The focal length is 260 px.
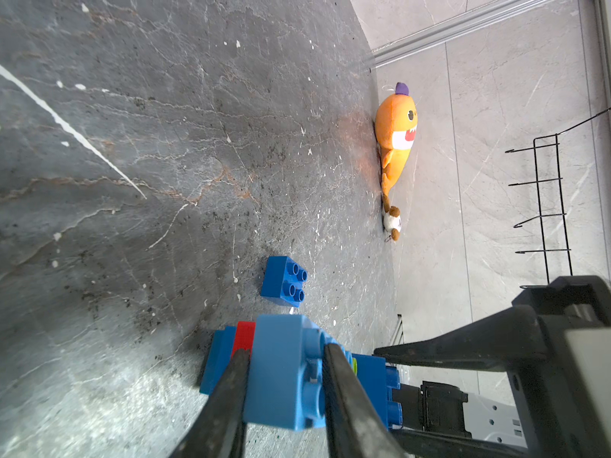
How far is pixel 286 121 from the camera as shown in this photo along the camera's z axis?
25.7 centimetres

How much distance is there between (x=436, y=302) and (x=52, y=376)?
0.817 metres

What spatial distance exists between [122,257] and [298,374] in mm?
93

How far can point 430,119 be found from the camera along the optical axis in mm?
728

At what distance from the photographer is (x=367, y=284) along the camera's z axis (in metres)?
0.493

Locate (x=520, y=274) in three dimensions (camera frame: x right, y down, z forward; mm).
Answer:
(516, 102, 667)

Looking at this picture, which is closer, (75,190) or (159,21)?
(75,190)

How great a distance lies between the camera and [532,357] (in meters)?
0.120

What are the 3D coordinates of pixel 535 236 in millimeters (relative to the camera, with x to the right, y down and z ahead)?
(537, 15, 648)

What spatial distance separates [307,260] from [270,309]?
7.9 cm

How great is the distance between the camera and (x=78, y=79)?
99mm

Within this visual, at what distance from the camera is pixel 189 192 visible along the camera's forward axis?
0.481 ft

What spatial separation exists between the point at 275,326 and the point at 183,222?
0.086 metres

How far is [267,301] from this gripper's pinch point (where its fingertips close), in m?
0.117

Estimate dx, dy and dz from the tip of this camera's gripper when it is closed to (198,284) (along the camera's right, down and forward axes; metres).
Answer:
(-0.057, -0.016, 0.053)

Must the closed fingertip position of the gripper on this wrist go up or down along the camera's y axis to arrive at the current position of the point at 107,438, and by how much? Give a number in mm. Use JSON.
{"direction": "down", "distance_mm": 36}

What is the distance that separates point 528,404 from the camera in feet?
0.470

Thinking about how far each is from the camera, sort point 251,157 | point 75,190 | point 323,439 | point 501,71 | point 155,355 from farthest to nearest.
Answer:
point 501,71 > point 323,439 > point 251,157 > point 155,355 > point 75,190

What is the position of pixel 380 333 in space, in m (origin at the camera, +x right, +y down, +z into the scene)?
(0.155, 0.203, 0.558)

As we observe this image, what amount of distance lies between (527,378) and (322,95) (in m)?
0.330

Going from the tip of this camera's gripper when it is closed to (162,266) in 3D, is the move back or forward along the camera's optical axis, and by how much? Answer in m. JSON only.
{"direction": "forward", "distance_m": 0.033}

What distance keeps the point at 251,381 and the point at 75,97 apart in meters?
0.127

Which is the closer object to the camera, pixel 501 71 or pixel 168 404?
pixel 168 404

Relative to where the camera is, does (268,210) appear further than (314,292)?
No

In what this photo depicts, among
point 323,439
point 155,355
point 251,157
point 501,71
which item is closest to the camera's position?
point 155,355

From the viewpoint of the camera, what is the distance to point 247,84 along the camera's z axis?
0.203m

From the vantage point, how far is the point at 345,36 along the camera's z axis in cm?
47.3
